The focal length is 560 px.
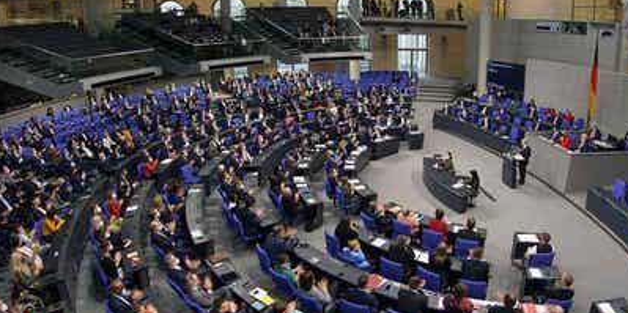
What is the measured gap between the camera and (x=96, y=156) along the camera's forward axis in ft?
52.6

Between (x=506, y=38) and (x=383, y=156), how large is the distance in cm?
1332

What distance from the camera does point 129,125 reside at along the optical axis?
823 inches

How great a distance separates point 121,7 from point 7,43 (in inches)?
509

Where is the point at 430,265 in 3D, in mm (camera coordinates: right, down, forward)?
(1975, 1832, 9363)

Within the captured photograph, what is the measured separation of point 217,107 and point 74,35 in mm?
8906

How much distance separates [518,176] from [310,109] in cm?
1028

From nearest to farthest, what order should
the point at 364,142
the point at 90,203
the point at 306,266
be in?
1. the point at 306,266
2. the point at 90,203
3. the point at 364,142

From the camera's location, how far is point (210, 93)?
89.0 feet

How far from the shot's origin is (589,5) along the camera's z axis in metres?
22.2

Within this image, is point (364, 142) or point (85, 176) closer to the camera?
point (85, 176)

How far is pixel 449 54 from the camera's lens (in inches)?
1447

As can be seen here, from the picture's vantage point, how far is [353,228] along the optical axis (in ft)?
34.4

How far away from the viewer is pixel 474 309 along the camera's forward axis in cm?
783

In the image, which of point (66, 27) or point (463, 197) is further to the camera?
point (66, 27)

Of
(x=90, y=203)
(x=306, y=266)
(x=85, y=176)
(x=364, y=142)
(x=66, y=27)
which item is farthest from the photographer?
(x=66, y=27)

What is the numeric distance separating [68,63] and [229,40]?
9771 millimetres

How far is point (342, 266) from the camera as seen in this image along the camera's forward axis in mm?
9381

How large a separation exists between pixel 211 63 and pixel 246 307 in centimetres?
2105

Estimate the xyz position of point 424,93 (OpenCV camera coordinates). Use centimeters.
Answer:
(637, -363, 3163)

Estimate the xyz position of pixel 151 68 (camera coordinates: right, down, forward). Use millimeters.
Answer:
(-7444, -4115, 26754)

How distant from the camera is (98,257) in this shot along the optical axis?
10.1 metres

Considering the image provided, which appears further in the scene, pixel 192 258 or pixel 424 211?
pixel 424 211
